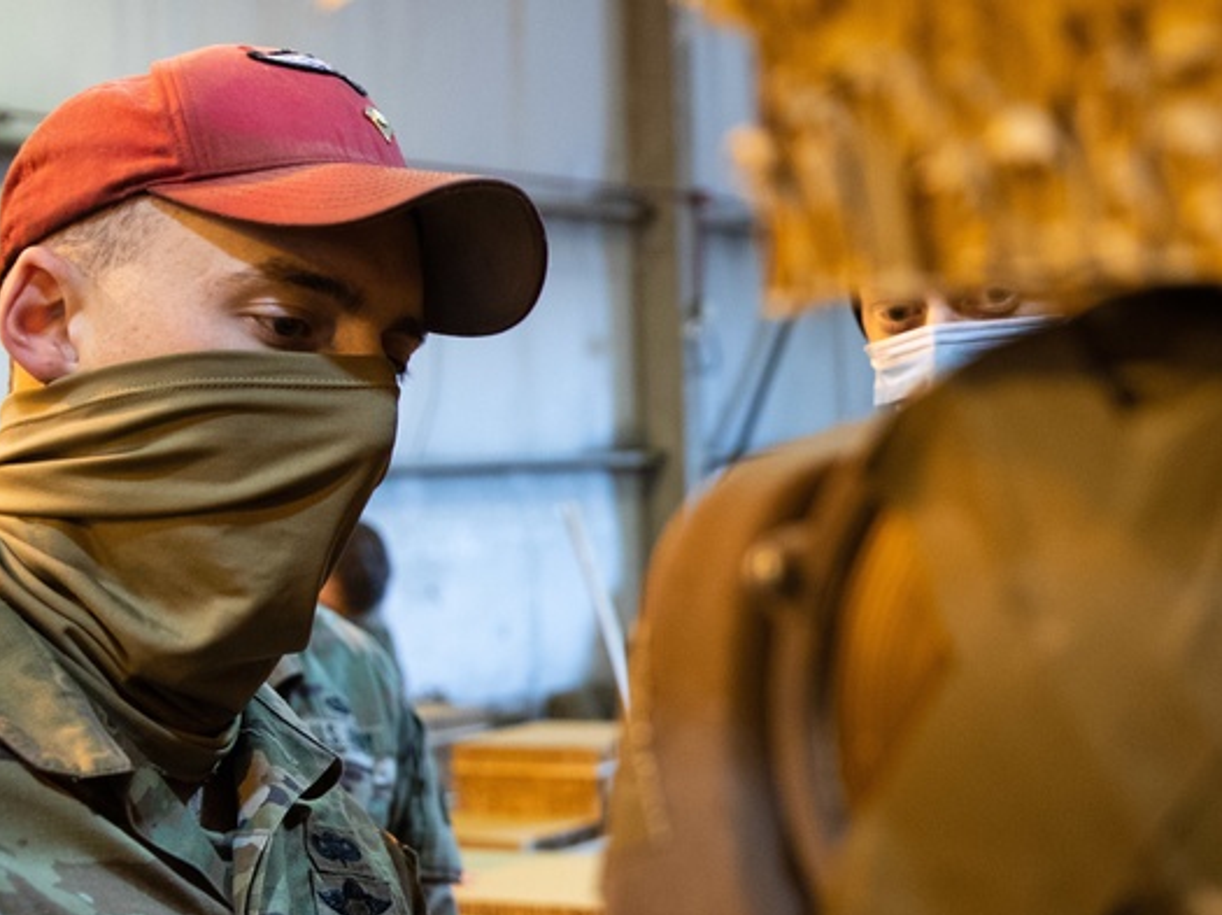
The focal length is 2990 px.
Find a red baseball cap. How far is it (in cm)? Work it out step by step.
Position in the image: (273, 173)
Edges: (45, 122), (543, 238)
Apparent size = sqrt((543 - 45)^2 + (238 - 122)^2) = 511 px
True size: about 28.5 cm
Distance from the camera = focal length * true size / apparent size = 2990 * 28.5 / 511 = 166.8 cm
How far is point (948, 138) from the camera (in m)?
0.999
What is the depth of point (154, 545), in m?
1.604
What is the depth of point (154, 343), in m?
1.626
